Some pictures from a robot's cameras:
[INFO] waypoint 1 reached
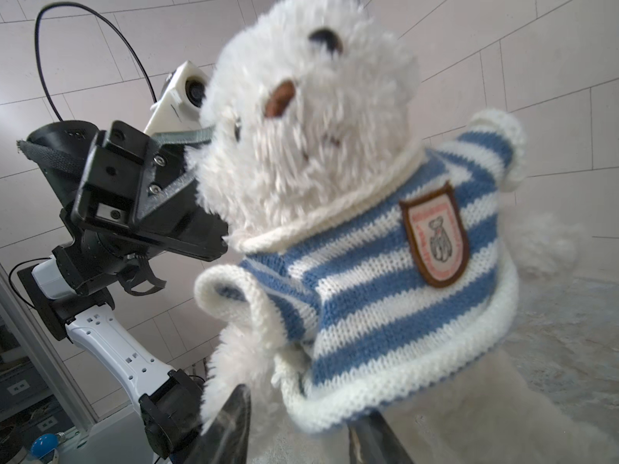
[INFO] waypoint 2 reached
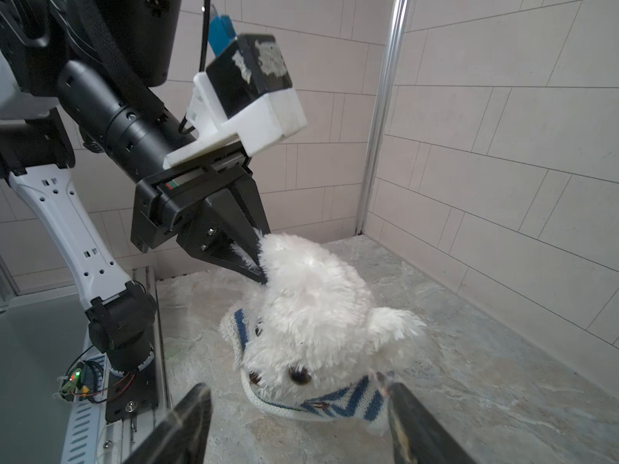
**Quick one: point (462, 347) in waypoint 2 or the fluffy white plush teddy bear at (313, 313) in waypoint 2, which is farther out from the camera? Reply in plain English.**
It's point (462, 347) in waypoint 2.

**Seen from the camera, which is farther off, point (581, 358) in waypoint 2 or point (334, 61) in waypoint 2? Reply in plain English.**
I think point (334, 61) in waypoint 2.

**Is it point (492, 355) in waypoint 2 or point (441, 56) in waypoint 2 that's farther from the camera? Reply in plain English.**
Point (441, 56) in waypoint 2 is further away.

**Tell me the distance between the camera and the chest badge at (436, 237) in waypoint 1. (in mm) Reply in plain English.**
Close to 90 mm.

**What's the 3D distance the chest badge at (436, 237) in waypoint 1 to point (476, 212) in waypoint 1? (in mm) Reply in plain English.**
About 20 mm.

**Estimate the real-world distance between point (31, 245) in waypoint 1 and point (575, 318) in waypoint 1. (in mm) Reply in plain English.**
1056 mm or so.

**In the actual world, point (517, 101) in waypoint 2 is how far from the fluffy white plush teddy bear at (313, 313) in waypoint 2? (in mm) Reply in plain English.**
Approximately 683 mm.

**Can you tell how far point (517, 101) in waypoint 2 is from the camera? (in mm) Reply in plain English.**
592 mm or so.

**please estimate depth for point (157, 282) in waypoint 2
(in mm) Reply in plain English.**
I'd say 645 mm.

